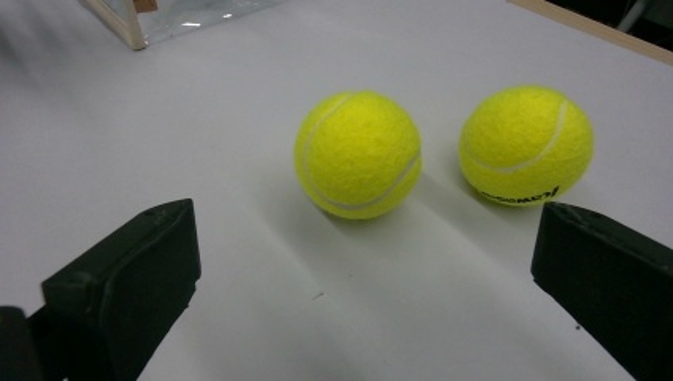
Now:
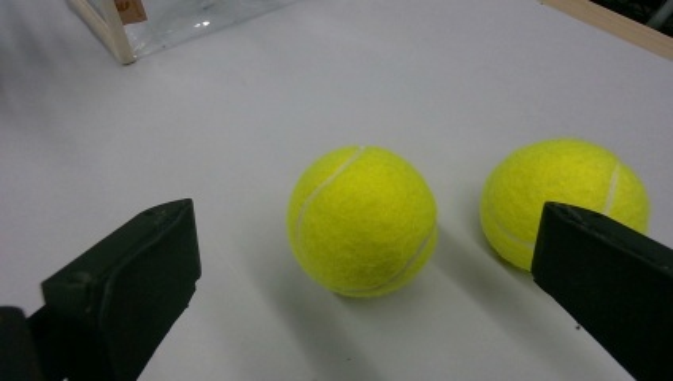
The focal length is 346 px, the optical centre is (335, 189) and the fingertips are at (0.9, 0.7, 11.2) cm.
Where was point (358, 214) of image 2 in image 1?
[356, 133]
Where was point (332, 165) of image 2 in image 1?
[333, 101]
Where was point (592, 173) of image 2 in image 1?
[545, 104]
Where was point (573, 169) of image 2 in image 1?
[530, 102]
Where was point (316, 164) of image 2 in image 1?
[320, 103]
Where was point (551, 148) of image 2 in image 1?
[513, 90]
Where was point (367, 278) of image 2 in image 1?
[365, 190]
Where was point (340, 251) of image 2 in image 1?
[342, 164]
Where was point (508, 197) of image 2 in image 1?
[480, 132]
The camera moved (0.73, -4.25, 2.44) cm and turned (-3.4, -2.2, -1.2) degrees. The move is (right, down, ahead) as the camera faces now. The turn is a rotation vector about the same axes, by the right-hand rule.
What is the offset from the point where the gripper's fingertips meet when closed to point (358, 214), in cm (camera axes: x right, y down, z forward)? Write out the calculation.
Match in image 1: (356, 133)
Lens distortion: small
Without the rotation = (356, 133) rotated by (3.4, 2.2, 1.2) degrees = (371, 112)
Shift in y = 112 − 214 = -102 px
Pixels from centre = 112 − 189 = -77 px
Depth = (focal length × move down − pixels from centre × move ahead) ÷ shift = (346 × (-4.25) − (-77) × 2.44) ÷ (-102) = (-1470.5 − (-187.88)) ÷ (-102) = -1282.62 ÷ (-102) = 12.6 cm
Right of the camera = (x − centre x) × depth ÷ focal length = (358 − 335) × 12.6 ÷ 346 = 0.8 cm
Down from the camera = (y − centre y) × depth ÷ focal length = (214 − 189) × 12.6 ÷ 346 = 0.9 cm
From the fingertips = (right, down, depth) − fingertips = (0.8, 0.9, 12.6) − (0.9, 0.7, 11.2) = (-0.1, 0.2, 1.4) cm
Between the fingers? maybe
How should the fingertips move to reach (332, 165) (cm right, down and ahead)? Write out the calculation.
Match in image 1: (333, 101)
Lens distortion: small
Without the rotation = (333, 101) rotated by (3.4, 2.2, 1.2) degrees = (348, 79)
Shift in y = 79 − 165 = -86 px
Pixels from centre = 79 − 189 = -110 px
Depth = (focal length × move down − pixels from centre × move ahead) ÷ shift = (346 × (-4.25) − (-110) × 2.44) ÷ (-86) = (-1470.5 − (-268.4)) ÷ (-86) = -1202.1 ÷ (-86) = 14.0 cm
Right of the camera = (x − centre x) × depth ÷ focal length = (332 − 335) × 14.0 ÷ 346 = -0.1 cm
Down from the camera = (y − centre y) × depth ÷ focal length = (165 − 189) × 14.0 ÷ 346 = -1.0 cm
From the fingertips = (right, down, depth) − fingertips = (-0.1, -1.0, 14.0) − (0.9, 0.7, 11.2) = (-1.0, -1.7, 2.8) cm
Between the fingers? no
